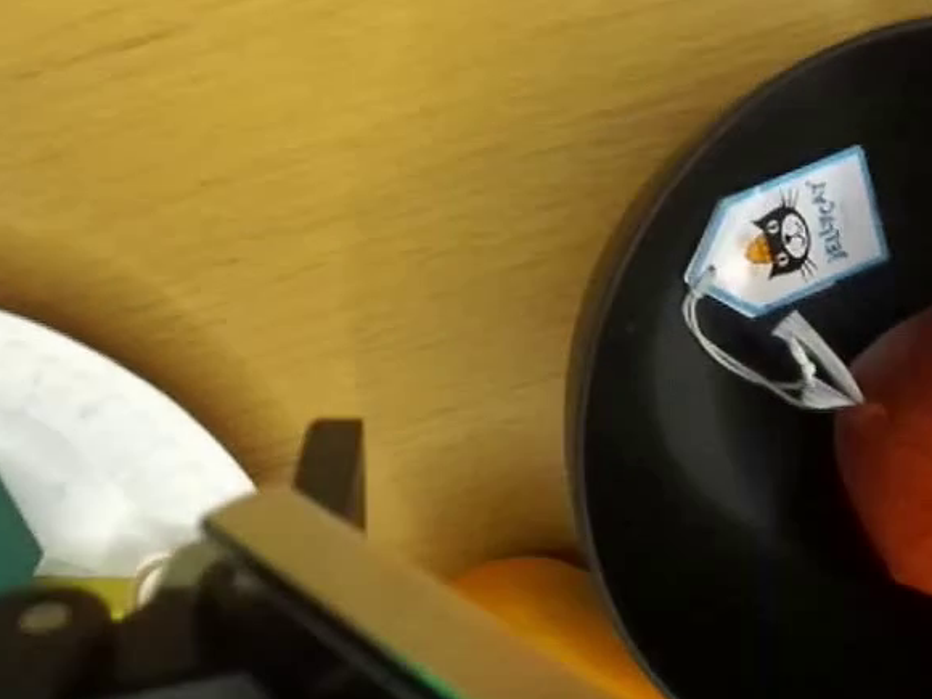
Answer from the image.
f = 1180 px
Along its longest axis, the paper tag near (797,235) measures 5.2 centimetres.
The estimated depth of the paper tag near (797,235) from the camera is 30.6 centimetres.
